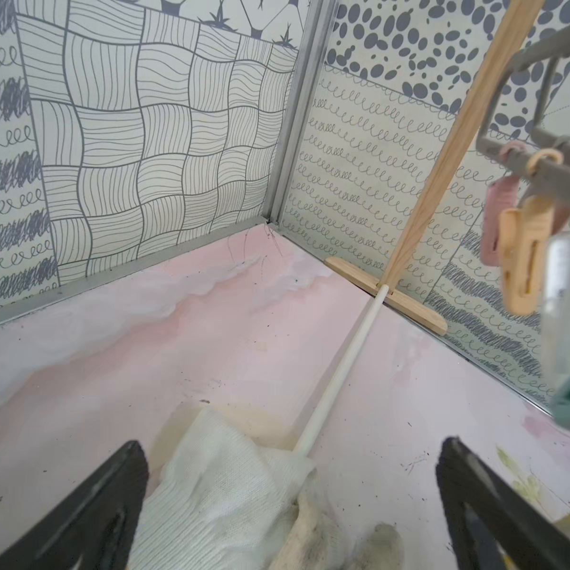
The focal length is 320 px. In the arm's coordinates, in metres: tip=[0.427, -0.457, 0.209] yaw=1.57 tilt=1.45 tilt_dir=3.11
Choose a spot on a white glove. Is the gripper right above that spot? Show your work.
White glove: at (227, 484)
Going straight down, the gripper lands: below the picture
Gap right in the picture ≈ -0.009 m
Gap up in the picture ≈ 0.061 m
Picture right, in the arm's axes = (cos(yaw), sin(yaw)) = (cos(1.57), sin(1.57)) = (0.001, 1.000)
Picture up, in the arm's axes = (-sin(yaw), cos(yaw)) = (-1.000, 0.001)
Move = gap right · picture right + gap up · picture up = -0.009 · (0.001, 1.000) + 0.061 · (-1.000, 0.001) = (-0.061, -0.009) m
Target = tip + move = (0.427, -0.457) + (-0.061, -0.009) = (0.366, -0.466) m
Length of the move = √((-0.061)² + (-0.009)²) = 0.062 m
Lined up (within 0.02 m)? 0.062 ≥ 0.02, so no
